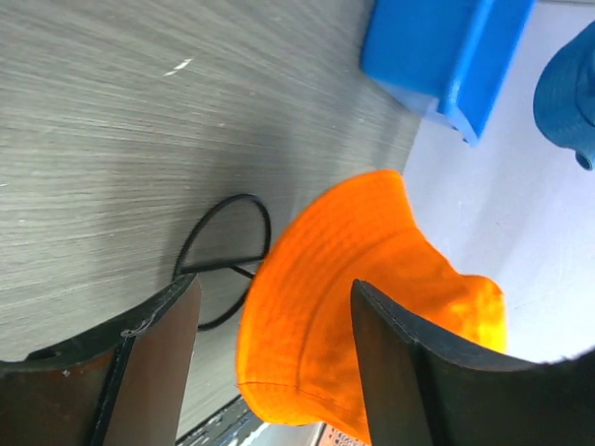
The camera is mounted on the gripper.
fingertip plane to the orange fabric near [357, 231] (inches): 3.9
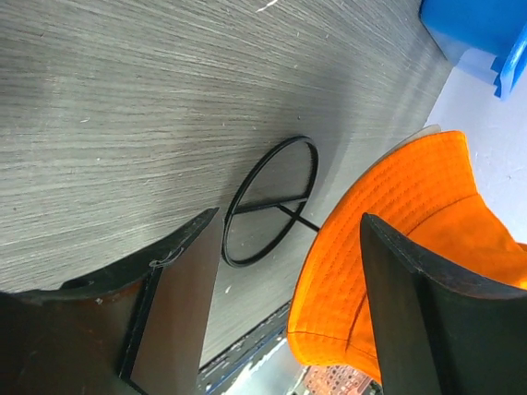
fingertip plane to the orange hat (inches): 2.9
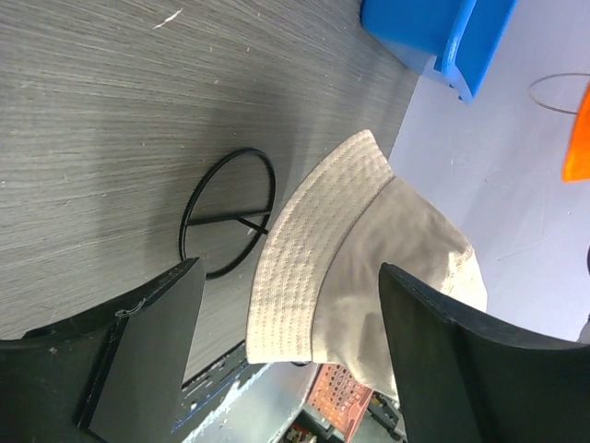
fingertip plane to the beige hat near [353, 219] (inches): 3.4
